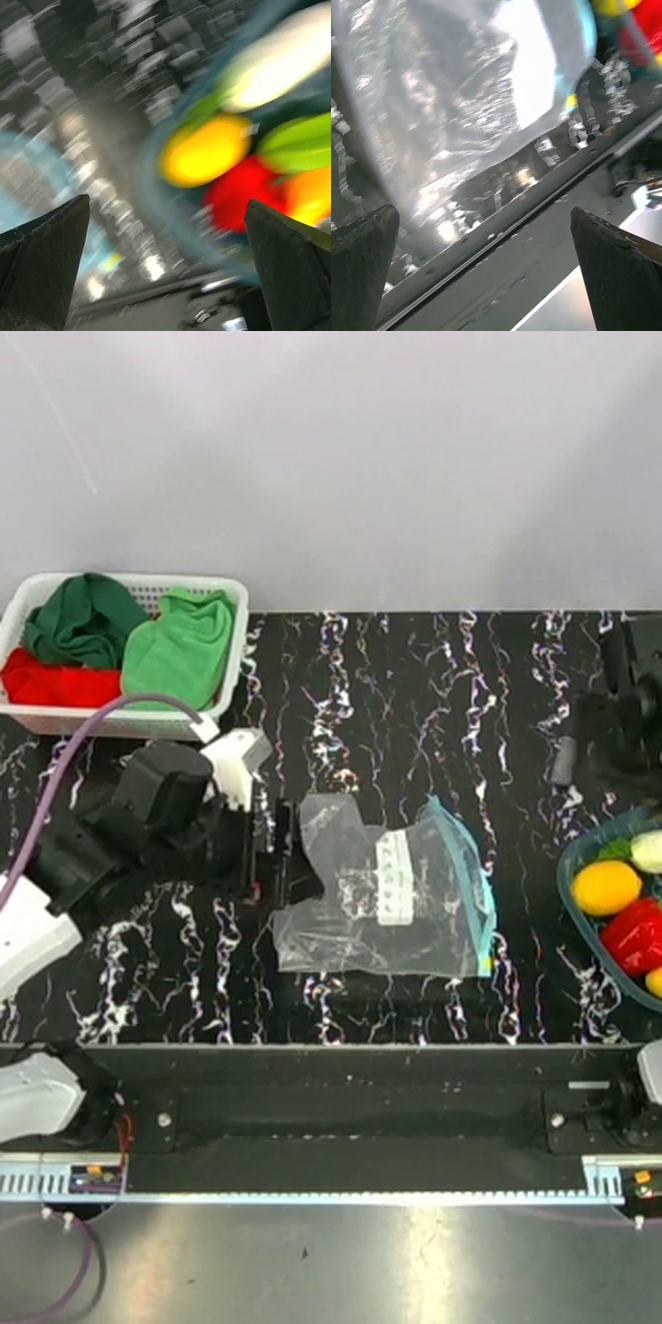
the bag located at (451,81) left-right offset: Left: 44 mm.
